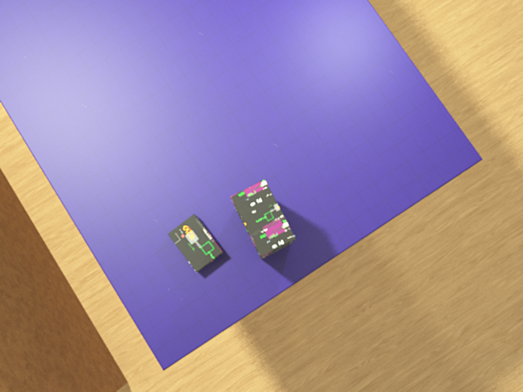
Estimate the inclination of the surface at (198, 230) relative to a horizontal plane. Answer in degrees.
0
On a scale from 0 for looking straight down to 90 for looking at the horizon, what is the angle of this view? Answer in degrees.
8
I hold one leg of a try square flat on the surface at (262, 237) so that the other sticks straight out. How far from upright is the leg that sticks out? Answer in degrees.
0
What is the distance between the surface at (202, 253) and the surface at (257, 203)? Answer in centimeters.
18.6
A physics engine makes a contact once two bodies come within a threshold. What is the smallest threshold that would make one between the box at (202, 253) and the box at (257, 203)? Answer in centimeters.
5.6
